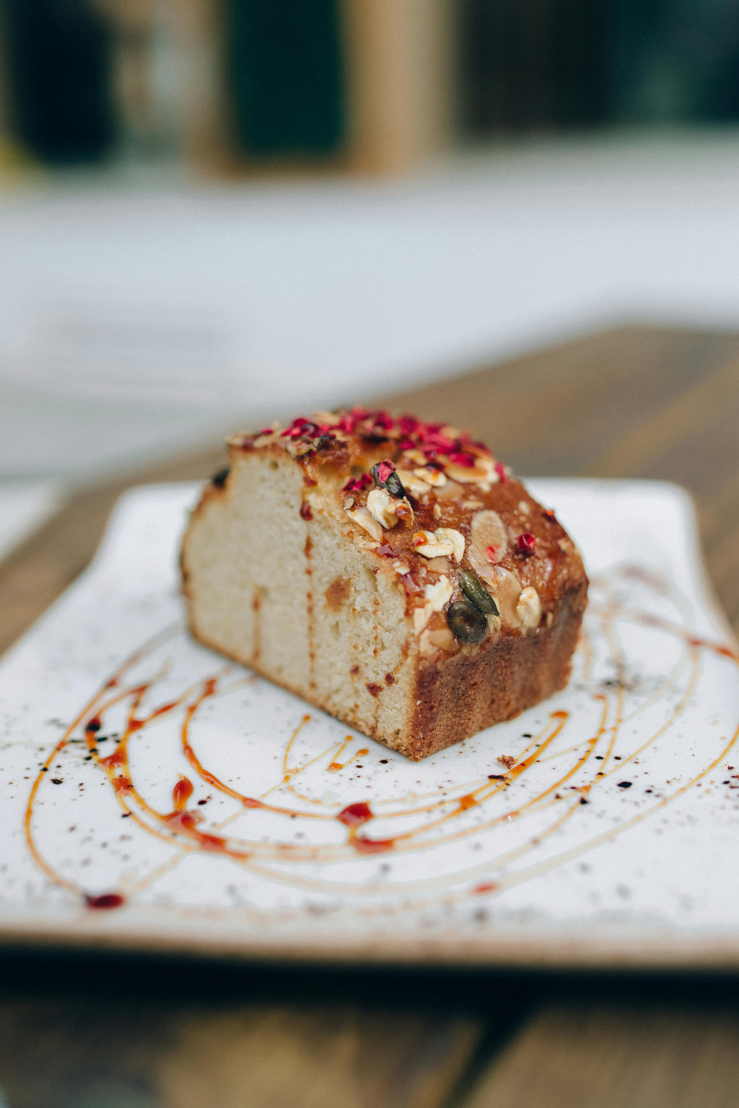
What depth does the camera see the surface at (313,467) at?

33.0 centimetres

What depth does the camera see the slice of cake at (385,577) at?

31.4 centimetres

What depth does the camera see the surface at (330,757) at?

31.4 centimetres

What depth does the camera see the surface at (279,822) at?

28.8 centimetres

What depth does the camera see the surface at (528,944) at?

24.9 centimetres

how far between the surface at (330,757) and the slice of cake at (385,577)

4.2 centimetres

